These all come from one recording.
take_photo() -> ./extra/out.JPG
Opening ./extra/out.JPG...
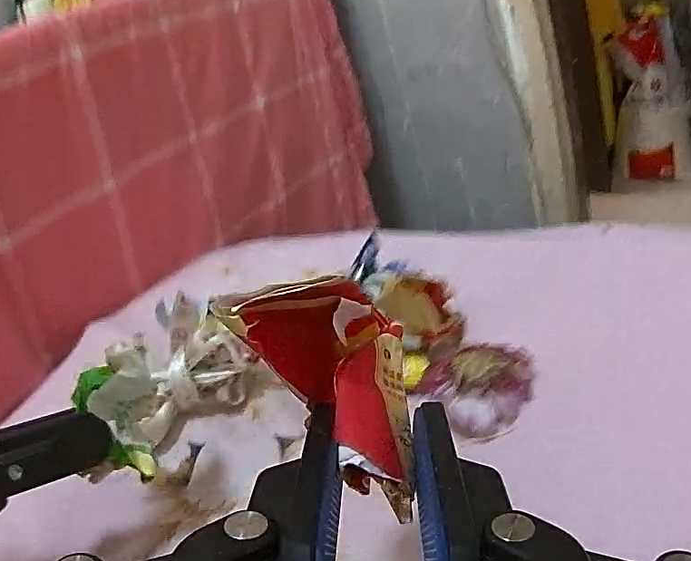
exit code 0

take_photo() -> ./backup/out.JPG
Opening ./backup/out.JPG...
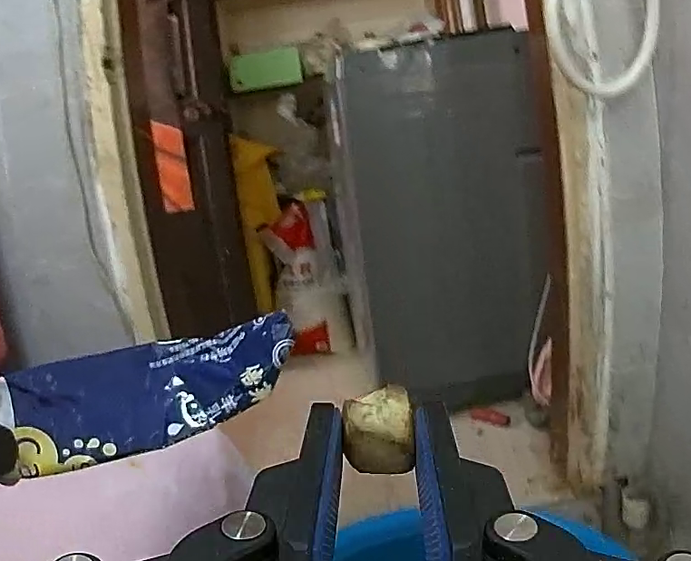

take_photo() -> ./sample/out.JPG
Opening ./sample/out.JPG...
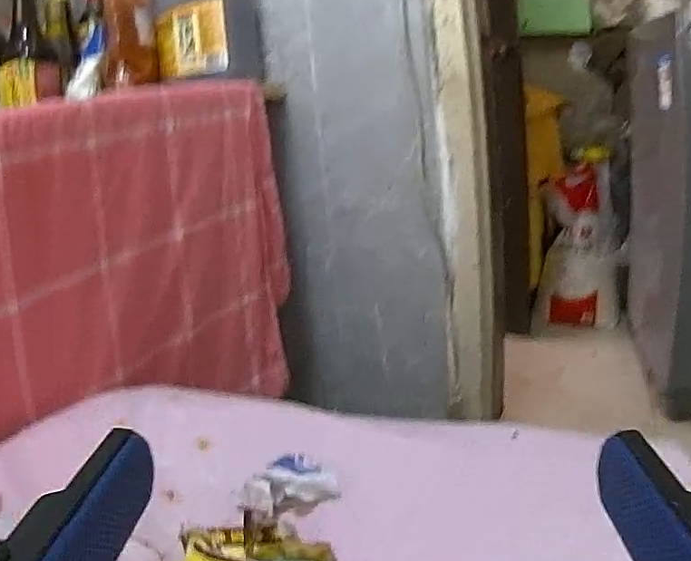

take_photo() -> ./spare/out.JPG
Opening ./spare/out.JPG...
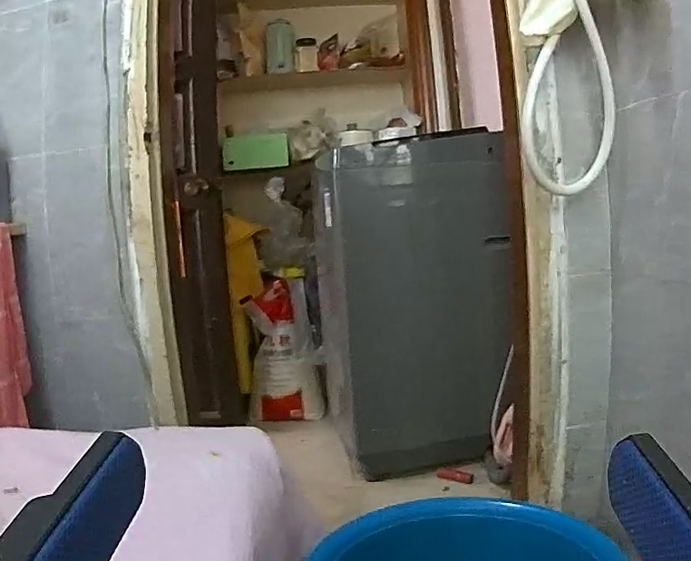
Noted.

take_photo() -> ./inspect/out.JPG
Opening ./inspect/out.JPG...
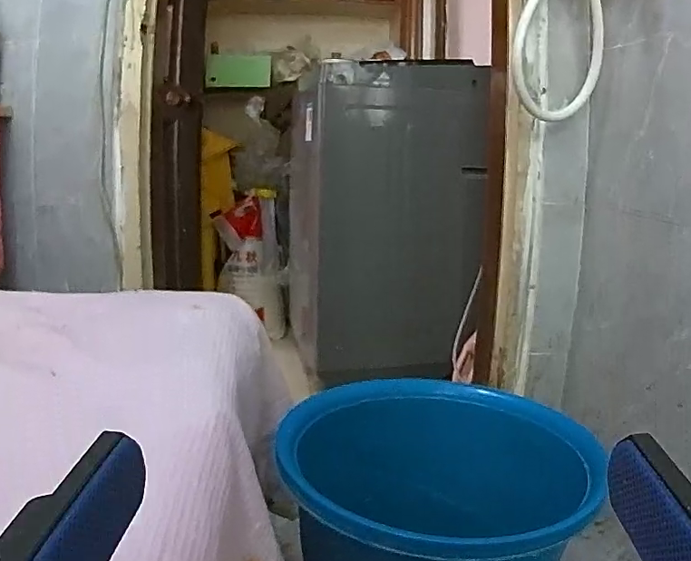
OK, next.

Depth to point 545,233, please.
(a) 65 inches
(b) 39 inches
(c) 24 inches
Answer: b
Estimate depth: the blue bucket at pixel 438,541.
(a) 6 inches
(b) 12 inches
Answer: b
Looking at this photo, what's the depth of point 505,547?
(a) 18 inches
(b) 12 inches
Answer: b
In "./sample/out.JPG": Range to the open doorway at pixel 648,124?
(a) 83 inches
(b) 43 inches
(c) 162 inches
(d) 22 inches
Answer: b
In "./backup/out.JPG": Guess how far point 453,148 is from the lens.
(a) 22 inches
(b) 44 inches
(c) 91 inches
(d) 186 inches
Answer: b
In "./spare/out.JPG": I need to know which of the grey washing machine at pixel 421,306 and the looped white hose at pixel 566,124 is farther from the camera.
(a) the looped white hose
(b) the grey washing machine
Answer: b
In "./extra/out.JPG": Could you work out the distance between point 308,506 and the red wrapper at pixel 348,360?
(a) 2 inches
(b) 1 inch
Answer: a
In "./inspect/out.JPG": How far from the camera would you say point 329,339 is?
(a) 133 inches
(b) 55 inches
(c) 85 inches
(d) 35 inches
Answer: b
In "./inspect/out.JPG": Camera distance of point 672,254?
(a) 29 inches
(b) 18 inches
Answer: a
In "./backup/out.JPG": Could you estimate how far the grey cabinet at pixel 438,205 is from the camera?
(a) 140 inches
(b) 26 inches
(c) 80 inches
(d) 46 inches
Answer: d
